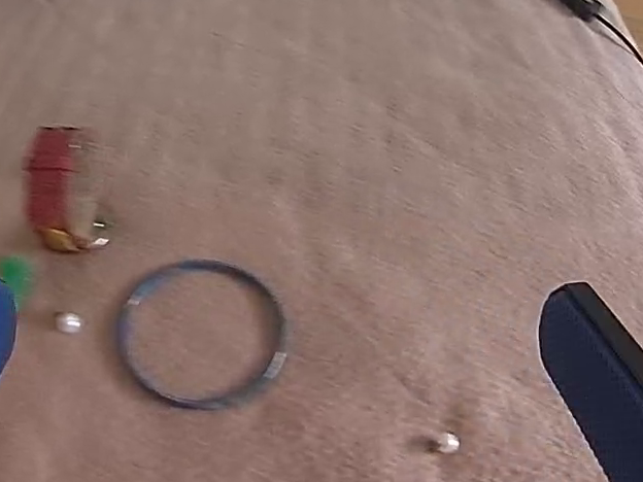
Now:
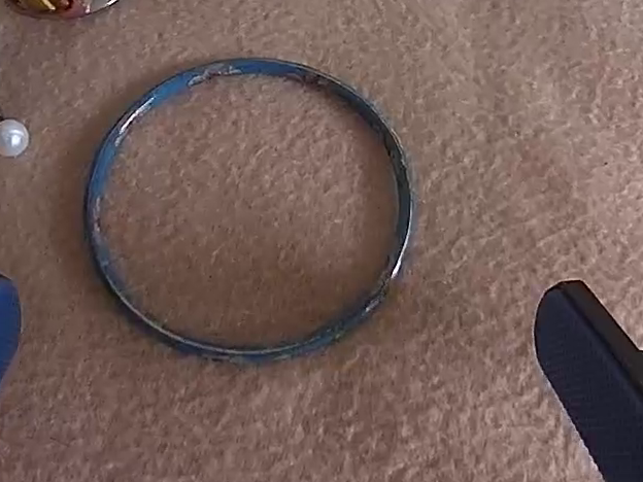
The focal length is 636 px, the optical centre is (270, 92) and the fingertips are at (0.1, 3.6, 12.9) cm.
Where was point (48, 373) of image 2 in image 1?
[121, 434]
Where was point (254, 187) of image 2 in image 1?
[204, 326]
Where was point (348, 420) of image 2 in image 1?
[276, 422]
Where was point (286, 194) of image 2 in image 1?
[221, 326]
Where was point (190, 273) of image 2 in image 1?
[181, 371]
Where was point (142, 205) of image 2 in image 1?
[150, 345]
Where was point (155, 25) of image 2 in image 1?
[131, 250]
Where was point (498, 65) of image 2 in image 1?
[317, 241]
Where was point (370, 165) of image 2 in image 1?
[259, 305]
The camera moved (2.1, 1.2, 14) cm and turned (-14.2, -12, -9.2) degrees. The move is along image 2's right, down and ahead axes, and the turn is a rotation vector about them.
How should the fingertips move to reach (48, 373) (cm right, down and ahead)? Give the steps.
Same point in image 1: (121, 434)
Lens distortion: too large to triangulate
Estimated depth ≈ 11.5 cm
Right of the camera ≈ -4.5 cm
Down from the camera ≈ 5.7 cm
Offset = (right, down, depth) - fingertips = (-4.5, 5.7, 11.5) - (0.1, 3.6, 12.9) = (-4.6, 2.1, -1.4) cm
Between the fingers? maybe
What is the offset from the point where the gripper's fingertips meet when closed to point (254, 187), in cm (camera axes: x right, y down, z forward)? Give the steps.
Same point in image 1: (204, 326)
Lens distortion: too large to triangulate
Estimated depth ≈ 13.7 cm
Right of the camera = (x - centre x) * depth / focal length = (254 - 270) * 13.7 / 636 = -0.3 cm
Down from the camera = (y - centre y) * depth / focal length = (187 - 92) * 13.7 / 636 = 2.0 cm
Offset = (right, down, depth) - fingertips = (-0.3, 2.0, 13.7) - (0.1, 3.6, 12.9) = (-0.4, -1.6, 0.8) cm
Between the fingers? maybe
